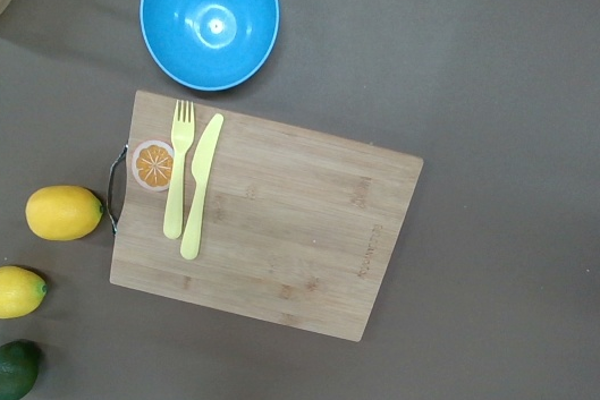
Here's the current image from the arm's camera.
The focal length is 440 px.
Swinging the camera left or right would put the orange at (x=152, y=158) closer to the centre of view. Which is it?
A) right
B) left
B
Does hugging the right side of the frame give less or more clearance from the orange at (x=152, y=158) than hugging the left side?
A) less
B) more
B
